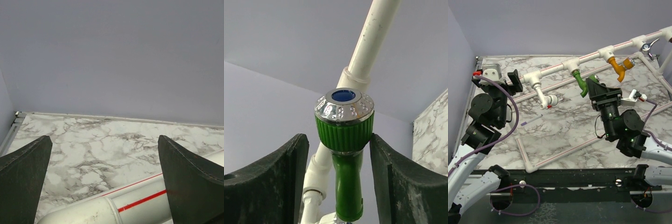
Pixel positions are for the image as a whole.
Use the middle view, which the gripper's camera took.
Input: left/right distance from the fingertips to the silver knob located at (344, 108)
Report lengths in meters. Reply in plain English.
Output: Around 0.004 meters to the right.
